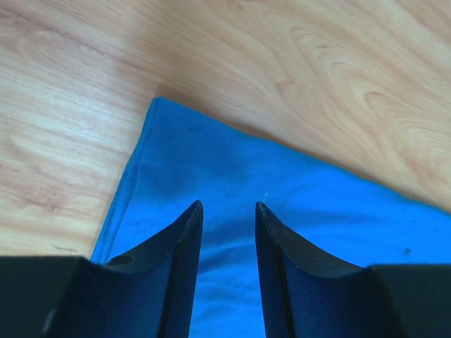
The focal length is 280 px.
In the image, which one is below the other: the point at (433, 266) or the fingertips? The point at (433, 266)
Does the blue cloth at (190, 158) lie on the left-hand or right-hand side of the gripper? Left
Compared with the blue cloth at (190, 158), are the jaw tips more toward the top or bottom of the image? Bottom
